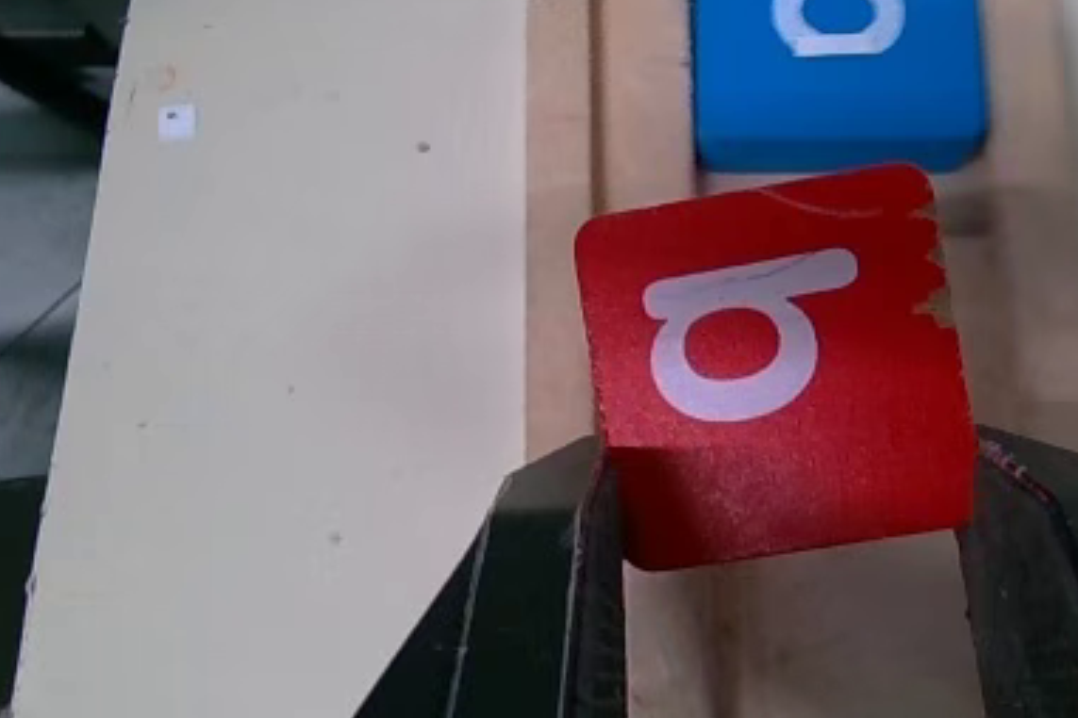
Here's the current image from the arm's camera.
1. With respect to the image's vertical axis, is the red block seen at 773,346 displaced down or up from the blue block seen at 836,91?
Down.
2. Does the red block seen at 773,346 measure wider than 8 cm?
No.
